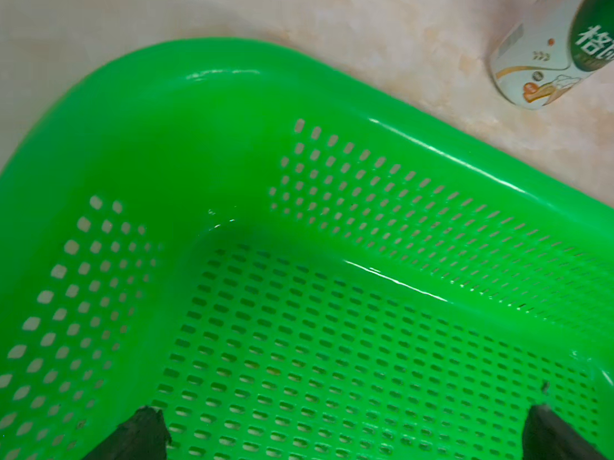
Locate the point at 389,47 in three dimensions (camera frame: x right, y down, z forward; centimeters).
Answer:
(6.4, -12.9, 27.3)

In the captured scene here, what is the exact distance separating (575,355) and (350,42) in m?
0.26

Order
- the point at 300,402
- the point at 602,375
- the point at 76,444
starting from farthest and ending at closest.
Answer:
the point at 602,375 > the point at 300,402 > the point at 76,444

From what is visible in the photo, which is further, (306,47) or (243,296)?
(306,47)

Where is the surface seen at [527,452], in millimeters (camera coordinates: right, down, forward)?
(56, 53, 91)

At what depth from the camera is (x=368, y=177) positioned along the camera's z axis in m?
0.16

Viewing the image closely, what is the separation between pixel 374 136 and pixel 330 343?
0.11 meters

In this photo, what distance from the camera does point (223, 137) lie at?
0.15 meters

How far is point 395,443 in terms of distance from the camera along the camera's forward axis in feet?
0.67

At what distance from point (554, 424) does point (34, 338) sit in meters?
0.14

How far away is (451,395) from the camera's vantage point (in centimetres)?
21.7

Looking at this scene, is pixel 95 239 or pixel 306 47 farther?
pixel 306 47

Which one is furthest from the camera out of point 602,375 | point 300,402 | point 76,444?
point 602,375

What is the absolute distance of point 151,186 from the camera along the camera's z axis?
15.1cm

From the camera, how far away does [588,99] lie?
32.2 centimetres

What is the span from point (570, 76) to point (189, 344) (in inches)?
11.64

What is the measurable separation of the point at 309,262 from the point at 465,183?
0.10 m

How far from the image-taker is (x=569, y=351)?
24.7cm

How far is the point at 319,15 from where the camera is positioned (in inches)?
10.38

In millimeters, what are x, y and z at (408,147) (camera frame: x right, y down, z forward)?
(41, -30, 142)

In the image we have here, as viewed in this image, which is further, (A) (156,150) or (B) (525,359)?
(B) (525,359)

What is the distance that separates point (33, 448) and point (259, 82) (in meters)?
0.14

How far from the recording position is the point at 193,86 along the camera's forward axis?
5.11 inches
